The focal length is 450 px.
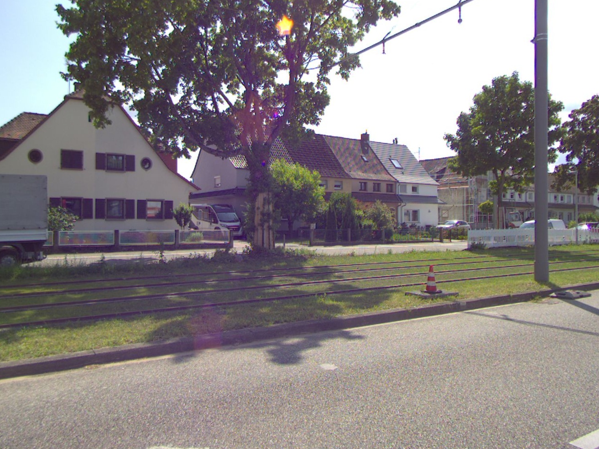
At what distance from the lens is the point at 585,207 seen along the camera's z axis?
74220 millimetres

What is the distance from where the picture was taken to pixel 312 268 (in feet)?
44.0

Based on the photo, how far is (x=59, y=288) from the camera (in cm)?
915

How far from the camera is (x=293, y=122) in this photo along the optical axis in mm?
19568

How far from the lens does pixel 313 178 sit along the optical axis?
36.5 meters

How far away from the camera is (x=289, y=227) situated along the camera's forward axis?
36.7 m

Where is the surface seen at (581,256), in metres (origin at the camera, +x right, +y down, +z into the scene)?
(11.26, 1.22, 19.54)

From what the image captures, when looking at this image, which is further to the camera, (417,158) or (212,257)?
(417,158)

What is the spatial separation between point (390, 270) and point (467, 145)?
617 inches

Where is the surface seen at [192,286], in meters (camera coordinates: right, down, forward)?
(-2.39, 1.31, 9.79)

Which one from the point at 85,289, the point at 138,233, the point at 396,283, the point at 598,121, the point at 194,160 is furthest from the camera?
the point at 194,160

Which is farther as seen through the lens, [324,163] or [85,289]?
[324,163]

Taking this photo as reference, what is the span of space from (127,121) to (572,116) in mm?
35418

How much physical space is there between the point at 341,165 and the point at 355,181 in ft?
6.91

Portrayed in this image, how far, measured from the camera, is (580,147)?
125 ft

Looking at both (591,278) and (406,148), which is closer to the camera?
(591,278)

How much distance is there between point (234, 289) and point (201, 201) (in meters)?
27.1

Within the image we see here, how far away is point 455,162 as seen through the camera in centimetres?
2879

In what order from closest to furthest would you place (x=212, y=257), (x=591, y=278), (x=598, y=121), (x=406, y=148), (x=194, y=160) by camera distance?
(x=591, y=278) < (x=212, y=257) < (x=598, y=121) < (x=194, y=160) < (x=406, y=148)

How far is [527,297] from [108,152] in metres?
25.0

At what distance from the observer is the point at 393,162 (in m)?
51.1

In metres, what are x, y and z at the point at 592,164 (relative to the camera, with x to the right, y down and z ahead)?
(21.85, -4.37, 36.38)

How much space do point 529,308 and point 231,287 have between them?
5.63 m
